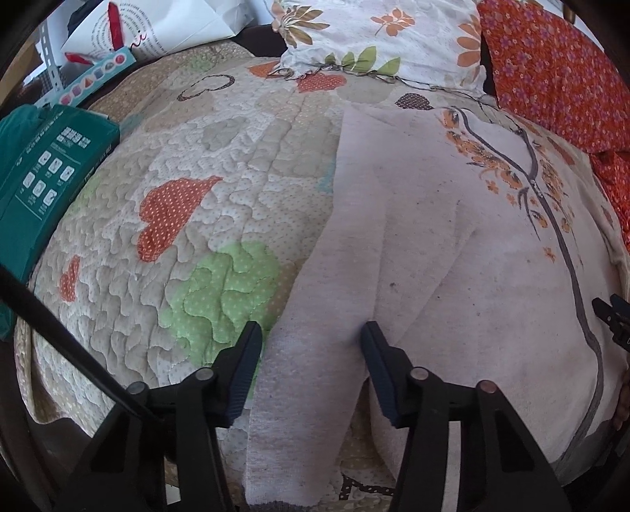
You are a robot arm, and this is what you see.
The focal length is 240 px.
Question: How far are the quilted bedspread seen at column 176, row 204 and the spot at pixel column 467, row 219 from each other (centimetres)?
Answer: Close to 24.6 centimetres.

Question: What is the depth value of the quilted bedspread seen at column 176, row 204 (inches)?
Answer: The depth is 7.2 inches.

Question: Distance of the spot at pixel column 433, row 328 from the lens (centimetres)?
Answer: 13.2 centimetres, roughly.

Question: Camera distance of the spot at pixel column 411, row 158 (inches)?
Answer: Depth: 7.8 inches.

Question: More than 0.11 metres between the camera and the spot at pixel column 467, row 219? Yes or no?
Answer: Yes.

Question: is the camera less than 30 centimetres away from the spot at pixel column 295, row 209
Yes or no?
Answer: Yes.

